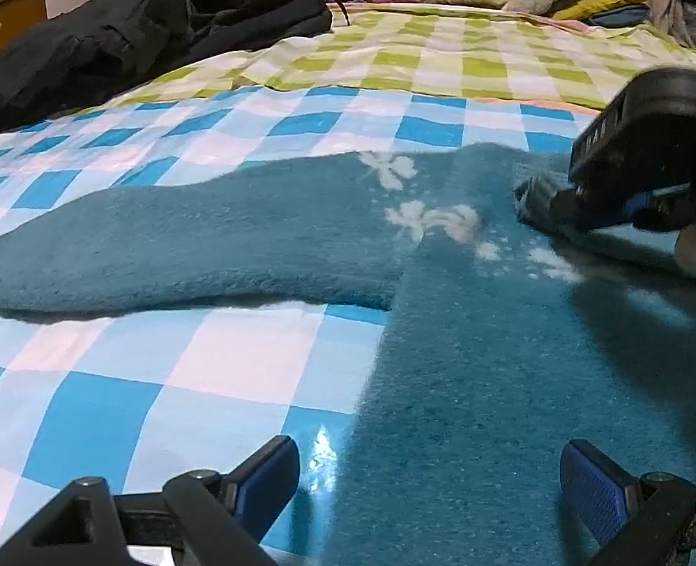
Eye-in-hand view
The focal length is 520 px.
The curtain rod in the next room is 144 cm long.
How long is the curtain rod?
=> 144 cm
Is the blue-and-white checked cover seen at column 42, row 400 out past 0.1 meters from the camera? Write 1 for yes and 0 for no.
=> 1
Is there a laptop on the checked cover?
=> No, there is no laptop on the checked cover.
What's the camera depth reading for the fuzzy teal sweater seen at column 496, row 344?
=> It's roughly 0.199 meters from the lens.
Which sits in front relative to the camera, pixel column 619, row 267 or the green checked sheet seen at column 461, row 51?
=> Pixel column 619, row 267 sits closer.
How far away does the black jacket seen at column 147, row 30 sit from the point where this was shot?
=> It's 0.632 meters away.
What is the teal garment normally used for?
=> It is worn on the upper body to keep warm.
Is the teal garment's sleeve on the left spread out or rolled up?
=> Spread out
